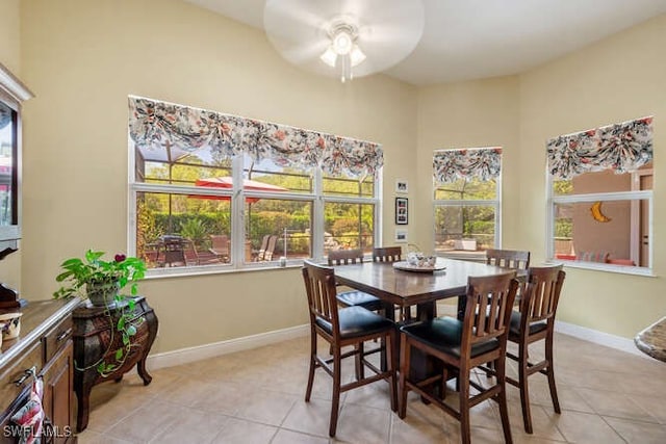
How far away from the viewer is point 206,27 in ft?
8.78

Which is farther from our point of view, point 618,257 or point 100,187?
point 618,257

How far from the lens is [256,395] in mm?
2117

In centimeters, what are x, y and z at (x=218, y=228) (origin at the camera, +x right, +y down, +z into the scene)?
(-107, 6, 280)

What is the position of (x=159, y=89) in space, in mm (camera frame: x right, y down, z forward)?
(-1421, -1084, 2477)

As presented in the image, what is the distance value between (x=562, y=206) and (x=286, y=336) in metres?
3.39

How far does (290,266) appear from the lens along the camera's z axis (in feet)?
10.3

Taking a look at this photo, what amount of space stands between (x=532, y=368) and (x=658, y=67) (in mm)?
2960

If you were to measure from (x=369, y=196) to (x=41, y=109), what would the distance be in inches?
119

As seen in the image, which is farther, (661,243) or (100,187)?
(661,243)

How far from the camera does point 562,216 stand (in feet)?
11.3

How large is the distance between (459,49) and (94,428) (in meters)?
4.39

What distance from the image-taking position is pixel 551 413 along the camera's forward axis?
1.92 metres

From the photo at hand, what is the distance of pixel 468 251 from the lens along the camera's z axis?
12.8 feet

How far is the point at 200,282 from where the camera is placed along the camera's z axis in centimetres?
264

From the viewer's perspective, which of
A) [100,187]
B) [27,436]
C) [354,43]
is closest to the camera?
[27,436]

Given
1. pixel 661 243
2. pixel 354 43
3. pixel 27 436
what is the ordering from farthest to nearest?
pixel 661 243
pixel 354 43
pixel 27 436

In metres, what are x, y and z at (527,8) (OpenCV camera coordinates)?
(1.70, -1.87, 2.64)

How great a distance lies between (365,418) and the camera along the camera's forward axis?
6.16 ft

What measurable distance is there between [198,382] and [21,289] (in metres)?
1.35

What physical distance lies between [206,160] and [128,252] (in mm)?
993

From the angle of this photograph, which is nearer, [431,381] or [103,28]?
[431,381]

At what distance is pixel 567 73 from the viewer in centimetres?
332
